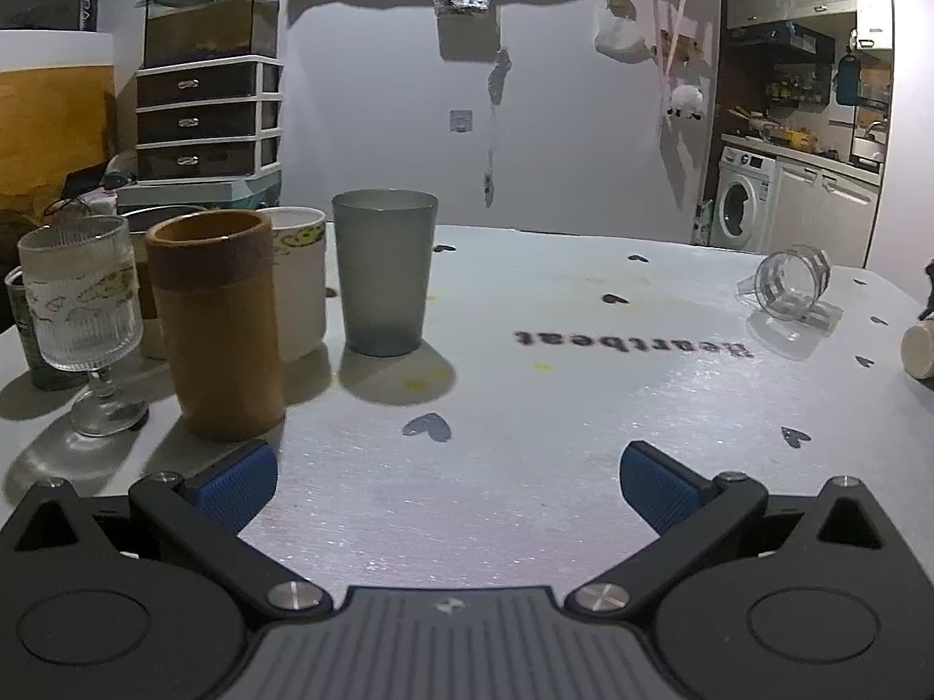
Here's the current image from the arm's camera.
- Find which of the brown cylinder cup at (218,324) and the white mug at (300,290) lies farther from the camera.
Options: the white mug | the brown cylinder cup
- the white mug
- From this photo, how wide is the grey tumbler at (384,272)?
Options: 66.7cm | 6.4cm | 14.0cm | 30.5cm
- 6.4cm
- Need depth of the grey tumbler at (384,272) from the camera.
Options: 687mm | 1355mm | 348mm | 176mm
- 348mm
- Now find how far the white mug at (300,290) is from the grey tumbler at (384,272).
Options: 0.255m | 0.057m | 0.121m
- 0.057m
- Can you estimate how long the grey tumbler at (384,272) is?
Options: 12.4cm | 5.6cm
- 12.4cm
